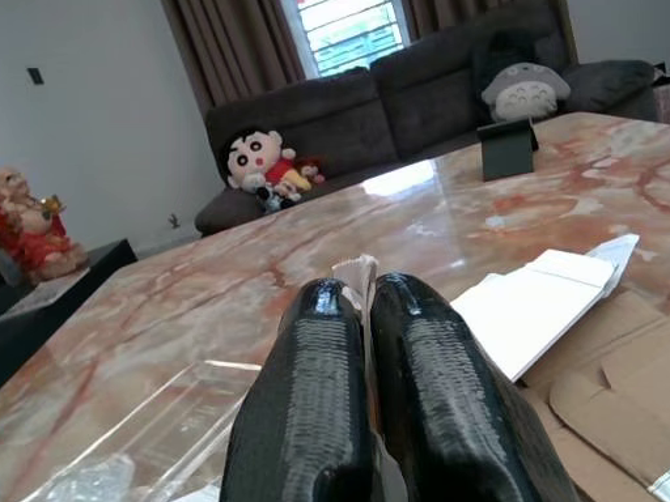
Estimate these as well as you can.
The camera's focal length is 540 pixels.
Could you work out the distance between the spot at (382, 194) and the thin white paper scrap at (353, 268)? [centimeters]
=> approximately 71.5cm
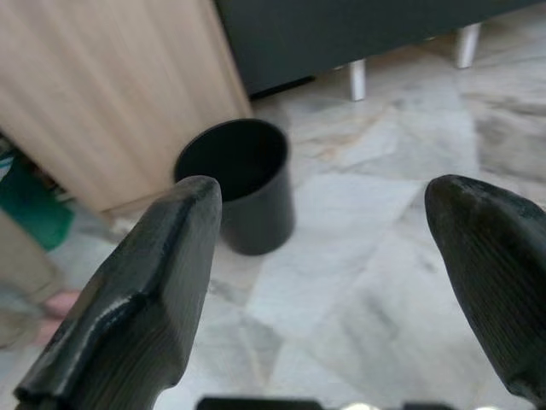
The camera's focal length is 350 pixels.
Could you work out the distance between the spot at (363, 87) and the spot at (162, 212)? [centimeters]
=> approximately 126.2cm
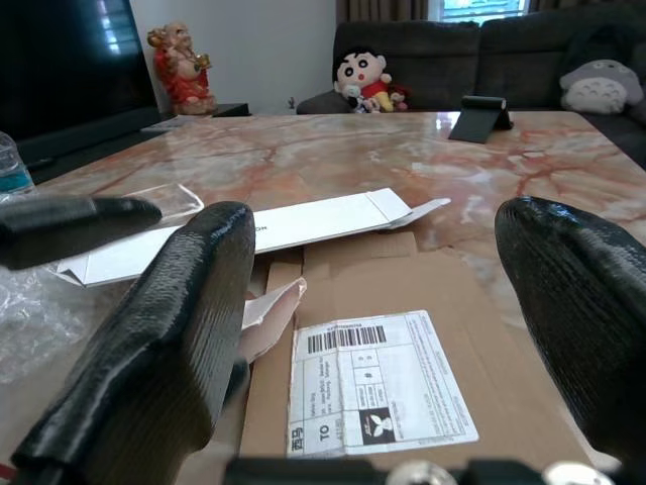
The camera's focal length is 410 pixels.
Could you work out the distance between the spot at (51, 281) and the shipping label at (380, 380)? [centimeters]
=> approximately 25.1cm
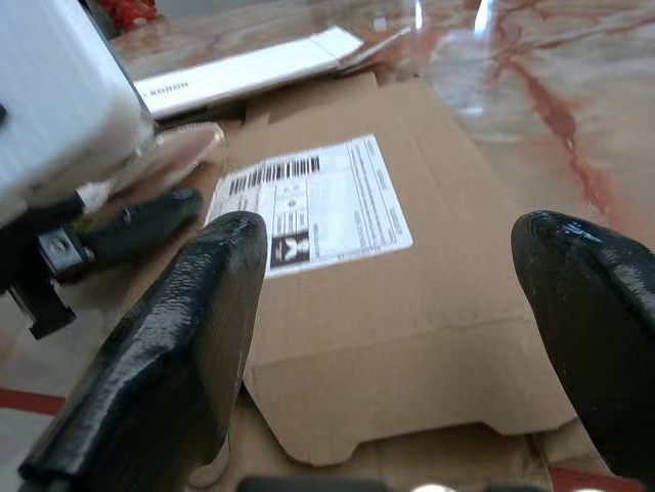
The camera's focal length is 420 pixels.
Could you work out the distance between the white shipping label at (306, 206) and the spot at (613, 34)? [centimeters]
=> approximately 30.3cm
